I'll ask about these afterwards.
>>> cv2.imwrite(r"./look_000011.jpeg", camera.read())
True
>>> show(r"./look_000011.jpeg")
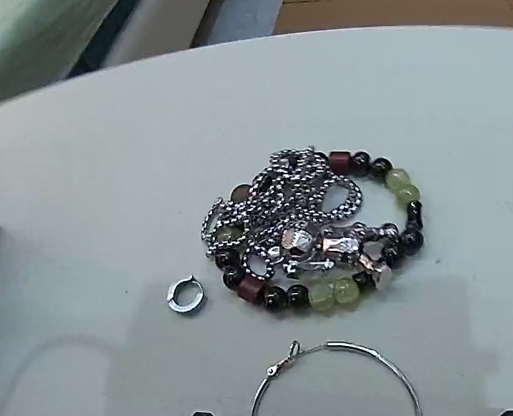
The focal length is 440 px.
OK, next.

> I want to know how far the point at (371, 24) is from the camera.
~35.4 inches.
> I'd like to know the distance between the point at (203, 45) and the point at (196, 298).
~36.5 inches.
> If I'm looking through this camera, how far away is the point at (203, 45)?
~38.2 inches.
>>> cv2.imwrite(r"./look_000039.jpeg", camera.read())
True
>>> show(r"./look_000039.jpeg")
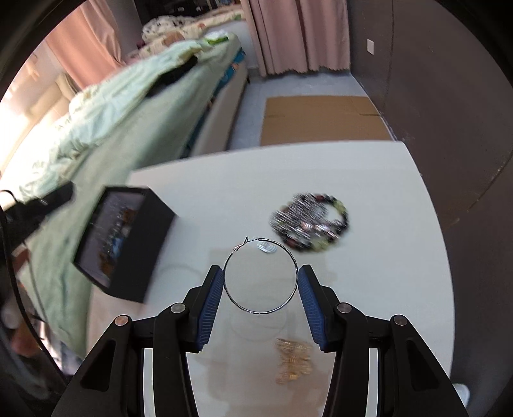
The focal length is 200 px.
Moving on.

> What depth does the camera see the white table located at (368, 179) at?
~7.6 inches.
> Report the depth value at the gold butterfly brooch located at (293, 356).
~5.2 inches.
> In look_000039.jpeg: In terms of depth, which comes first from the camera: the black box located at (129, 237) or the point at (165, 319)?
The point at (165, 319).
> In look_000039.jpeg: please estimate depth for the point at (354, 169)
~8.0 inches.
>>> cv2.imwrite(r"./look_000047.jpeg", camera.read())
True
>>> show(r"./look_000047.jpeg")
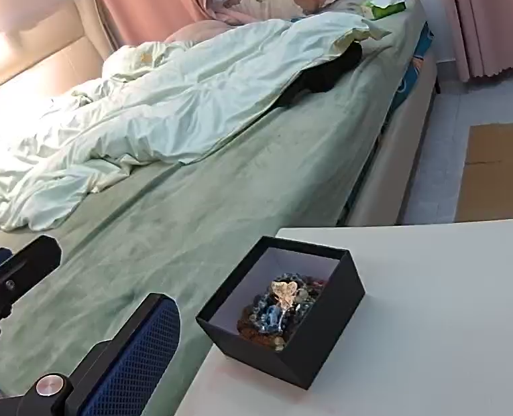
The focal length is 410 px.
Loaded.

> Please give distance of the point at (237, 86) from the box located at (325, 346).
~28.9 inches.
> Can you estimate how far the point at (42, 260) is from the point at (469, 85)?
~70.9 inches.
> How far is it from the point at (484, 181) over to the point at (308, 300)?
~37.1 inches.
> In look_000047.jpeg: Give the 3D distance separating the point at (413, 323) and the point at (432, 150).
~44.3 inches.
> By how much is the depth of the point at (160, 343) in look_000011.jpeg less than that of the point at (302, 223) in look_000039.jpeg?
1.7 inches.
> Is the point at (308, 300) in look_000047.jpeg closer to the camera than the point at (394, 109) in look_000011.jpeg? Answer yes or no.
No.
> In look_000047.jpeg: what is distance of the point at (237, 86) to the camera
~37.3 inches.
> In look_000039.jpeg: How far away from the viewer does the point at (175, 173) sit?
~10.6 inches.
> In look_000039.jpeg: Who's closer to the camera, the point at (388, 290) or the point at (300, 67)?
The point at (388, 290).
